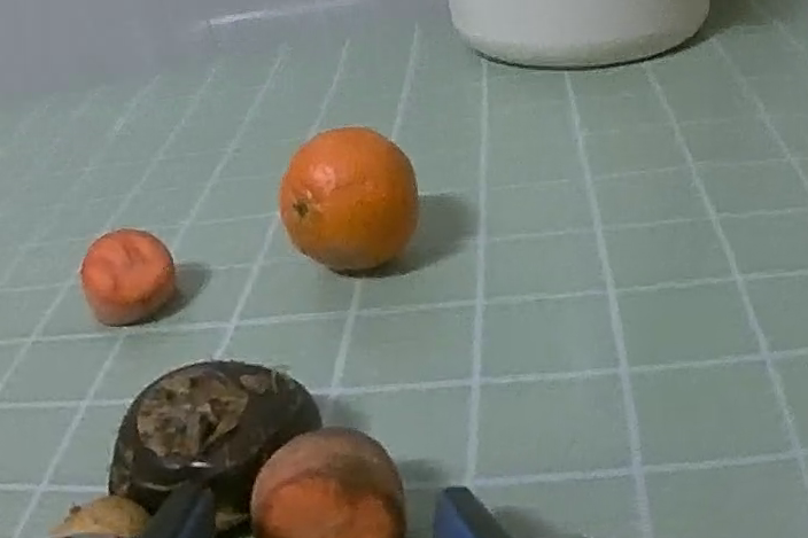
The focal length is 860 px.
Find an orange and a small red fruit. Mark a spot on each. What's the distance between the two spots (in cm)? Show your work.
Orange: pixel (348, 201), depth ≈ 23.9 cm
Small red fruit: pixel (127, 275), depth ≈ 26.2 cm
Offset in the image plane ≈ 7.1 cm
Depth offset = 26.2 − 23.9 = 2.3 cm
Straight-line distance = √(offset in the image plane² + depth offset²) = √(7.1² + 2.3²) = 7.5 cm
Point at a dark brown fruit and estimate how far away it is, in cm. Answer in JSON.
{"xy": [219, 430], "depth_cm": 17.7}
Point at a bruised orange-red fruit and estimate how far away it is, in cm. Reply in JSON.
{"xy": [331, 505], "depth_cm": 15.2}
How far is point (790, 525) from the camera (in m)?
0.149
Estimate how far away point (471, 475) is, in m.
0.185
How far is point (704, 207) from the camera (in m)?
0.250
